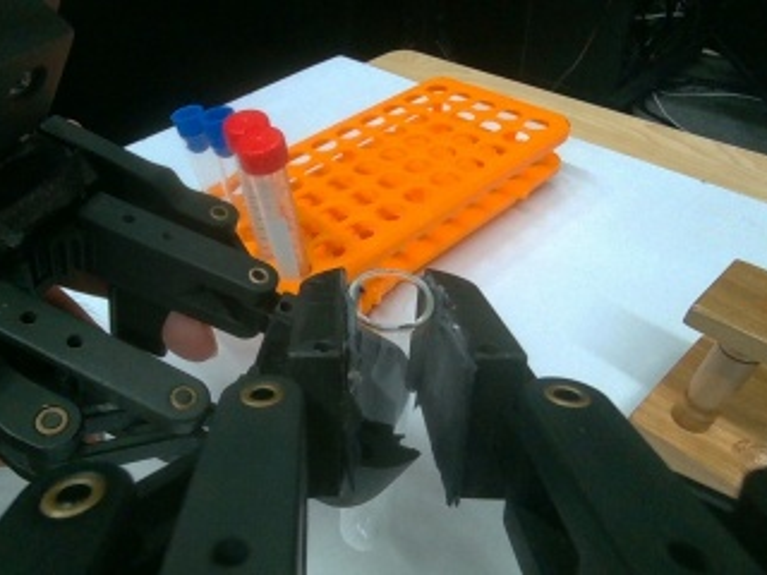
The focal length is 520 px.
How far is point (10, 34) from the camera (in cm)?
9.7
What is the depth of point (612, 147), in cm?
43.4
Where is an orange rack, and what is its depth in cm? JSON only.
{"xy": [423, 166], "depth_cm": 33.0}
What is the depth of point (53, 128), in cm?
13.2
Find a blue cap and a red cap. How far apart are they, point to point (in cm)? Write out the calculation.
Blue cap: pixel (214, 116), depth ≈ 24.6 cm
Red cap: pixel (260, 149), depth ≈ 20.9 cm
Difference across the image ≈ 3.7 cm
Depth difference = 24.6 − 20.9 = 3.7 cm
Total distance = √(difference across the image² + depth difference²) = √(3.7² + 3.7²) = 5.2 cm
